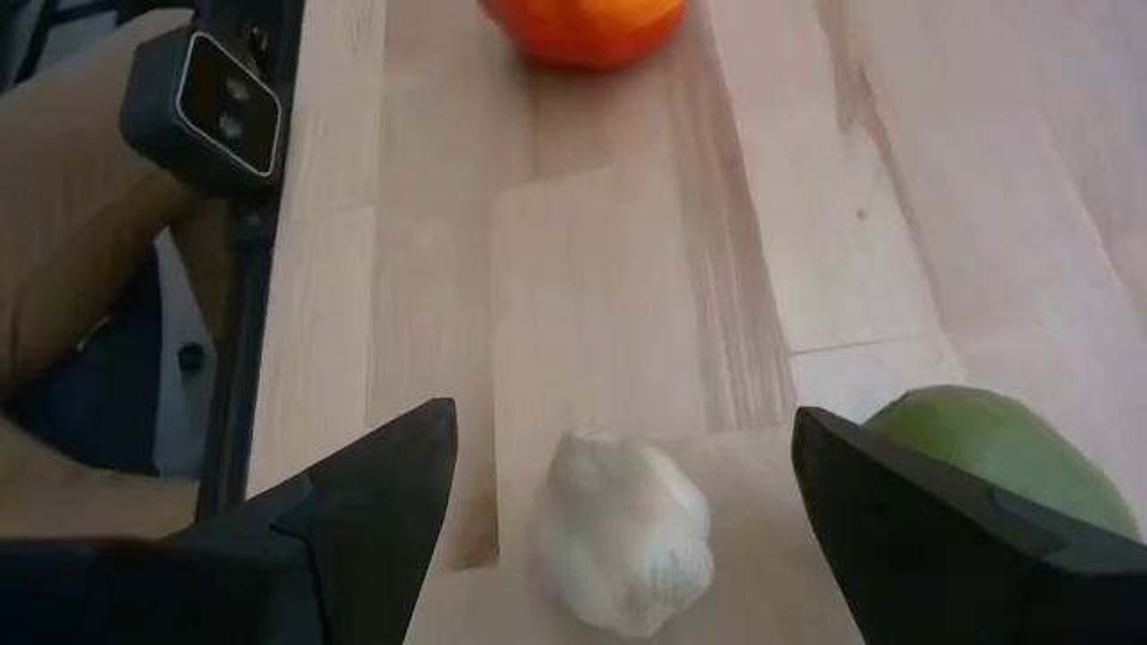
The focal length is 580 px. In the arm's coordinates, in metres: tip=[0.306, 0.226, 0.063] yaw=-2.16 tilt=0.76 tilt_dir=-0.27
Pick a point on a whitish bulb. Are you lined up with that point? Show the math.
Whitish bulb: pixel (624, 531)
Where the gripper would land if it went straight down: (666, 456)
Gap right in the picture ≈ -0.010 m
Gap up in the picture ≈ -0.017 m
Picture right, in the arm's axes = (cos(yaw), sin(yaw)) = (cos(-2.16), sin(-2.16)) = (-0.556, -0.831)
Picture up, in the arm's axes = (-sin(yaw), cos(yaw)) = (0.831, -0.556)
Move = gap right × picture right + gap up × picture up = -0.010 × (-0.556, -0.831) + (-0.017) × (0.831, -0.556) = (-0.009, 0.018) m
Goal = tip + move = (0.306, 0.226) + (-0.009, 0.018) = (0.297, 0.244) m
Distance to move = √((-0.009)² + 0.018²) = 0.02012 m
Lined up (within 0.02 m)? 0.02012 ≥ 0.02, so no
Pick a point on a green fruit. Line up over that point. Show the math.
Green fruit: pixel (999, 461)
Where the gripper would land if it went straight down: (666, 456)
Gap right in the picture ≈ 0.070 m
Gap up in the picture ≈ -0.005 m
Picture right, in the arm's axes = (cos(yaw), sin(yaw)) = (cos(-2.16), sin(-2.16)) = (-0.556, -0.831)
Picture up, in the arm's axes = (-sin(yaw), cos(yaw)) = (0.831, -0.556)
Move = gap right × picture right + gap up × picture up = 0.070 × (-0.556, -0.831) + (-0.005) × (0.831, -0.556) = (-0.043, -0.055) m
Goal = tip + move = (0.306, 0.226) + (-0.043, -0.055) = (0.263, 0.171) m
Distance to move = √((-0.043)² + (-0.055)²) = 0.070 m
Lined up before the move (within 0.02 m)? 0.070 ≥ 0.02, so no
